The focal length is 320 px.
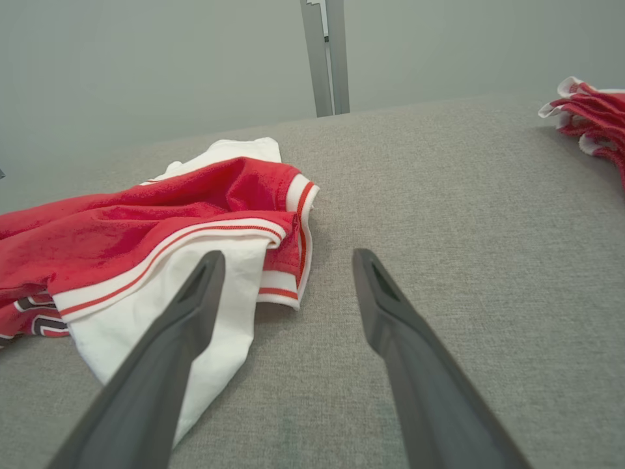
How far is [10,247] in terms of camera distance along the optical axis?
193 millimetres

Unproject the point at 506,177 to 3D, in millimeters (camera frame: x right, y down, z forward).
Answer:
(149, -44, 262)

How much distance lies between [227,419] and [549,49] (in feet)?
2.71

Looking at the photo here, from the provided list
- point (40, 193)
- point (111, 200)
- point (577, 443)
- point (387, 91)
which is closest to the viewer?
point (577, 443)

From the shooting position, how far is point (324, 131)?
38.5 cm

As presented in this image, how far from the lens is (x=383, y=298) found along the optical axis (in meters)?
0.09

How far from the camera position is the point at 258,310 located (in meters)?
0.20

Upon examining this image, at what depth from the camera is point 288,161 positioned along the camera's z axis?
1.093ft

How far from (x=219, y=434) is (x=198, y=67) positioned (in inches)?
28.49

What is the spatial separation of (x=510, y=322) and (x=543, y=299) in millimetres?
25

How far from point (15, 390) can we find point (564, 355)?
12.49 inches

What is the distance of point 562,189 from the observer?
0.801 feet

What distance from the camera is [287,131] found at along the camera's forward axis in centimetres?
40.7

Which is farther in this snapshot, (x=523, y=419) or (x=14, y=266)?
(x=14, y=266)

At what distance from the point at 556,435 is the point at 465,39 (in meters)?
0.70

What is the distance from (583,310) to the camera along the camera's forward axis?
0.18 meters

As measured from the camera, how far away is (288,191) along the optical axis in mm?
194

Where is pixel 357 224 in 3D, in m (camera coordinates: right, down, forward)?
(0.033, -0.007, 0.242)

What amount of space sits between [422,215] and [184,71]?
66.2cm

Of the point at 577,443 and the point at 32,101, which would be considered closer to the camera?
the point at 577,443

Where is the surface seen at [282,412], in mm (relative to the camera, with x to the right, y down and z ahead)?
(-15, 89, 160)

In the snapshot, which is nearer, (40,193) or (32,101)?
(40,193)

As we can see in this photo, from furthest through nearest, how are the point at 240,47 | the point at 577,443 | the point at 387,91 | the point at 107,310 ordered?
1. the point at 387,91
2. the point at 240,47
3. the point at 107,310
4. the point at 577,443
